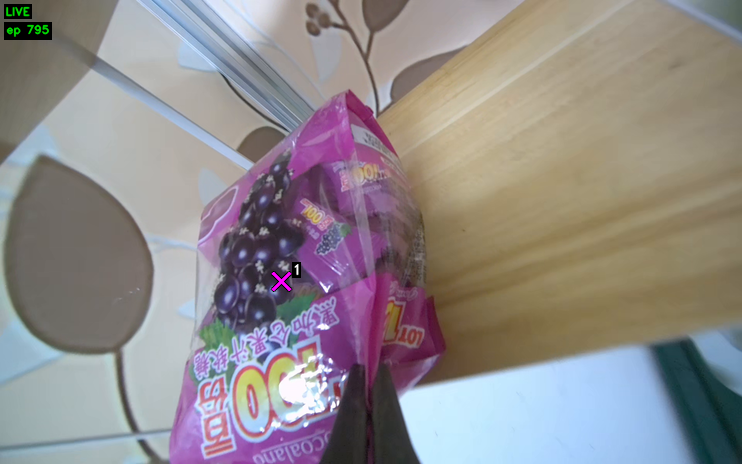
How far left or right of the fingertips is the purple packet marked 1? Something like 3.5 cm to the left.
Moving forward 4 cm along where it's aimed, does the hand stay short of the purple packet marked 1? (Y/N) N
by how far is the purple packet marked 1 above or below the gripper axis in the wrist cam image About 2.4 cm up.
